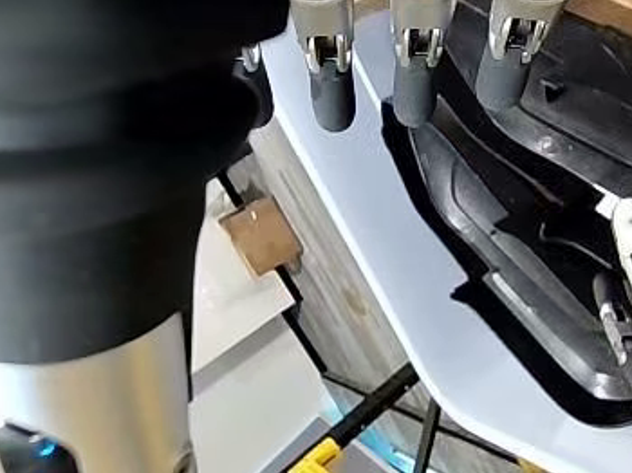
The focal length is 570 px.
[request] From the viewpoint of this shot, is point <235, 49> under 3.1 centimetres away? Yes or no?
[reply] No
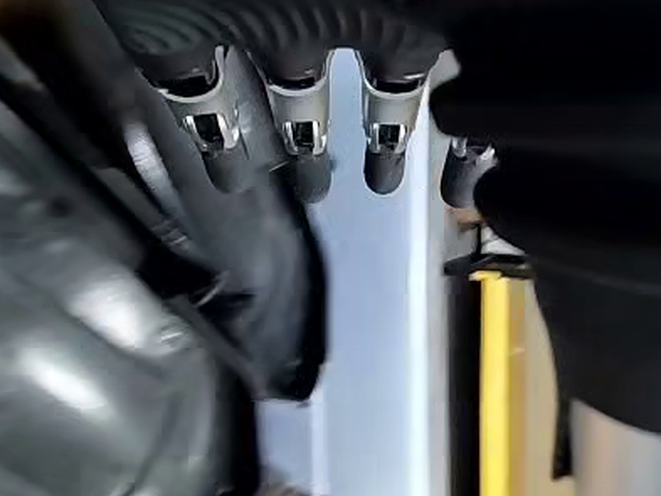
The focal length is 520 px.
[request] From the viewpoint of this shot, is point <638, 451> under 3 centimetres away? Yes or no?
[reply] No
